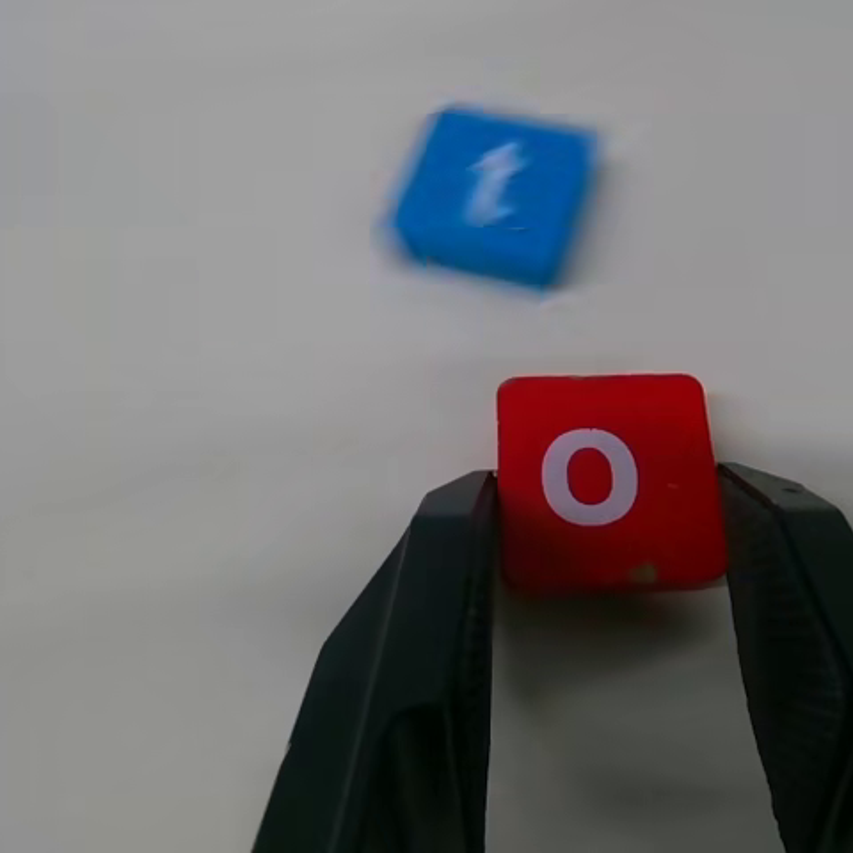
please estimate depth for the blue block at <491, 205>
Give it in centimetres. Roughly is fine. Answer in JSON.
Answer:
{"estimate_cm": 12}
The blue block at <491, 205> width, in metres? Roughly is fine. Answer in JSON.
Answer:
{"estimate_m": 0.03}
